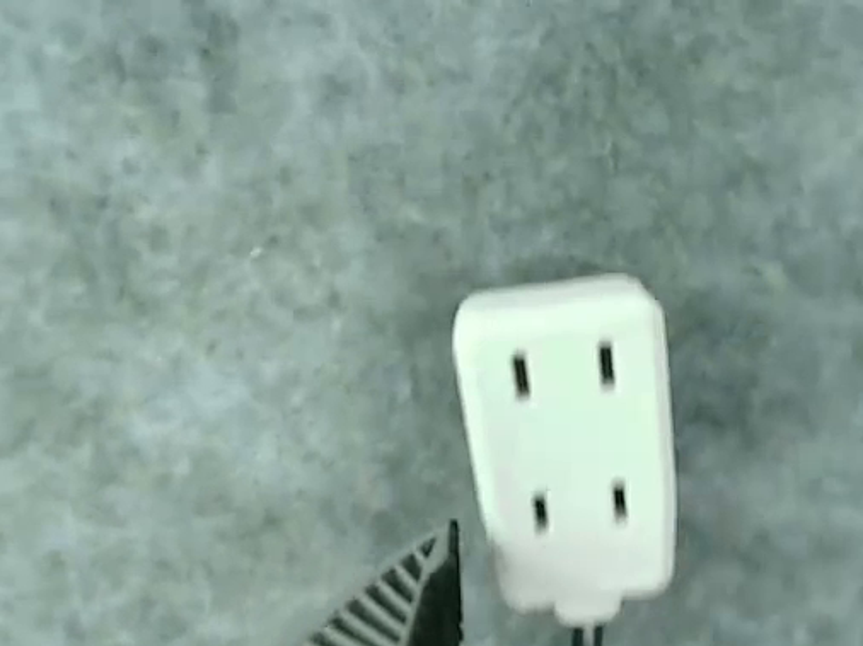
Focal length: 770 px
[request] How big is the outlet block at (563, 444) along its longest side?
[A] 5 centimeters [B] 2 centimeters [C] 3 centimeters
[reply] A
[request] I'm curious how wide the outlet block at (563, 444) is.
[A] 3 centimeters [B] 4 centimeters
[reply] A
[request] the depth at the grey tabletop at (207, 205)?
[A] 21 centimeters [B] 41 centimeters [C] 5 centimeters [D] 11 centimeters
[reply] D
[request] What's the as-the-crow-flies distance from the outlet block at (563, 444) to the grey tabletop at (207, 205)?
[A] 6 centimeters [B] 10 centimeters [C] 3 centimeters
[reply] A
